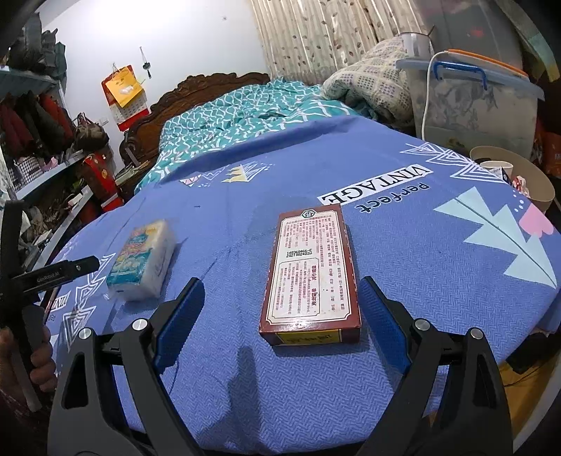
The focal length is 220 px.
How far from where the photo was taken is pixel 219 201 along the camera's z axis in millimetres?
336

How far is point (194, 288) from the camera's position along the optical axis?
0.319 ft

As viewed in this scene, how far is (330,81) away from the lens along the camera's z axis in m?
0.691

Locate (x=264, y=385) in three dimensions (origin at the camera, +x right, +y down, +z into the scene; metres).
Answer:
(-0.010, 0.098, 0.106)

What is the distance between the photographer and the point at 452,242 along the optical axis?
5.74 inches

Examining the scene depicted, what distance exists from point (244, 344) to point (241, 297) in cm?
4.3

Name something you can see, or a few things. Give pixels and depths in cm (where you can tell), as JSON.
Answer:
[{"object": "tan round bin", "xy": [520, 171]}, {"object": "dark red flat box", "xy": [312, 270], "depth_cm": 14.1}]

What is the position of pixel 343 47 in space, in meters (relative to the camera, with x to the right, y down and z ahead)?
(0.465, -1.320, 1.149)

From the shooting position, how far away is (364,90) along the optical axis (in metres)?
0.577

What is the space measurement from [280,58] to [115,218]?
7.580 feet

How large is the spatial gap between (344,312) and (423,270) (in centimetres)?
8.0

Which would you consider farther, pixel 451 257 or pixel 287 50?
pixel 287 50

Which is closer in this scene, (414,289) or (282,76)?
(414,289)

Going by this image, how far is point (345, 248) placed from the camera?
0.148 metres

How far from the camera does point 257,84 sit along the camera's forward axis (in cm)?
205.0

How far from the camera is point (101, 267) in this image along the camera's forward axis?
0.272 m

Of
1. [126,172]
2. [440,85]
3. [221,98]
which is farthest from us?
[221,98]

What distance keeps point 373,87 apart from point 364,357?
2.414 ft
